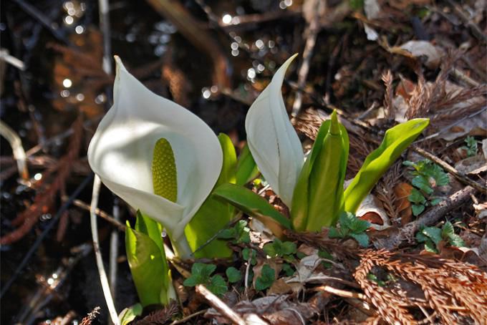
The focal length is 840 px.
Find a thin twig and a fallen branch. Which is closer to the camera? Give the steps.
Thin twig: at (114, 250), depth ≈ 65.6 cm
Fallen branch: at (424, 220), depth ≈ 54.8 cm
Depths: 54.8 < 65.6
Closer to the camera: fallen branch
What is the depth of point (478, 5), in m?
0.771
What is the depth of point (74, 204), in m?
0.717
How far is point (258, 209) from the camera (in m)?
0.521
